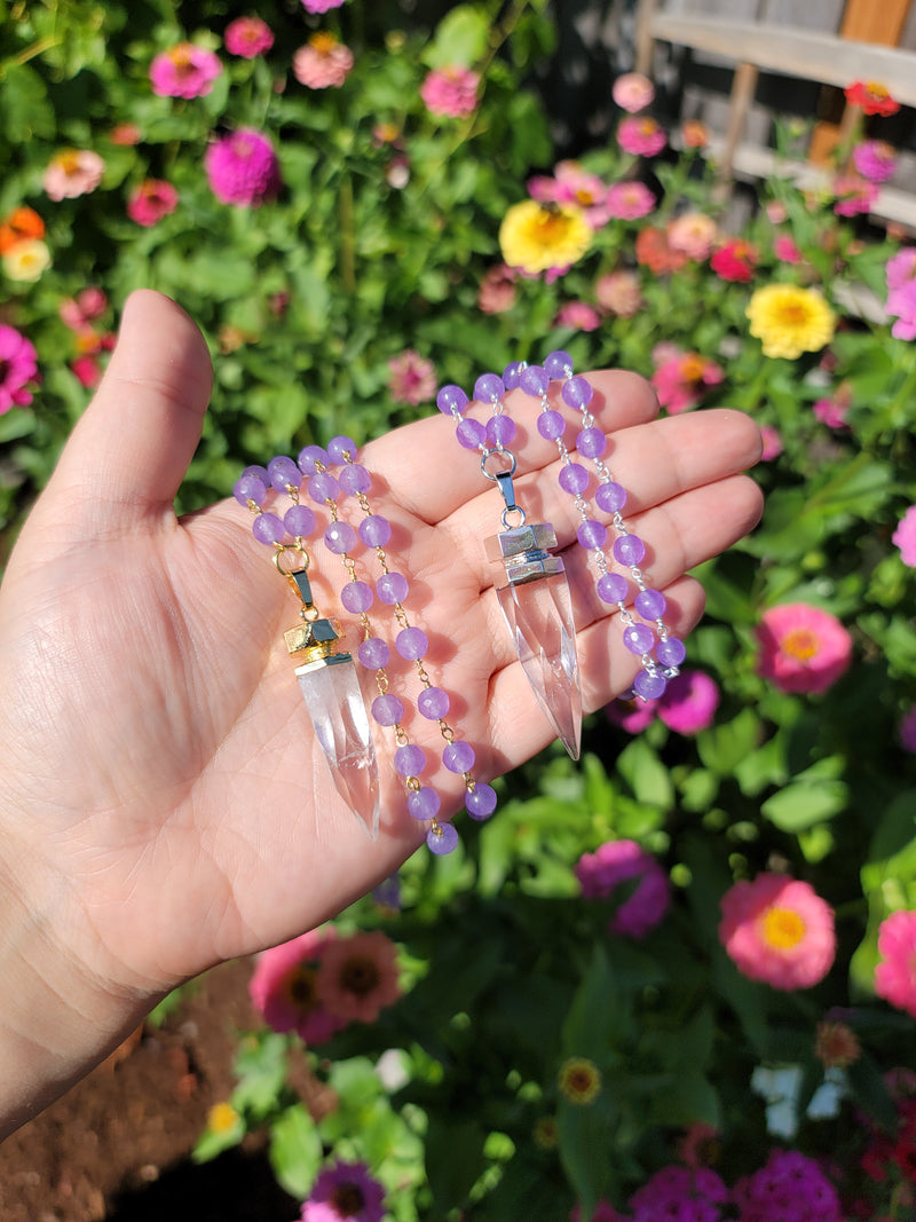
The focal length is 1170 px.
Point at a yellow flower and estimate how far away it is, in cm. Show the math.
Position in the image: (790, 321)
Endpoints: (748, 309), (834, 331)
Apparent size = √((834 - 748)² + (331 - 309)²) = 89 px
Real size ≈ 5.4 cm
Depth = focal length · real size / apparent size = 1170 · 5.4 / 89 = 71.0 cm
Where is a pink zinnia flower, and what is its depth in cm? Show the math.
Position in the image: (779, 931)
Endpoints: (729, 889), (826, 972)
Apparent size = √((826 - 729)² + (972 - 889)²) = 128 px
Real size ≈ 6.5 cm
Depth = focal length · real size / apparent size = 1170 · 6.5 / 128 = 59.4 cm
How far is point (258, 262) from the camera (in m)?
0.85
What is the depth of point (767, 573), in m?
0.75
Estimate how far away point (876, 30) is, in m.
0.93
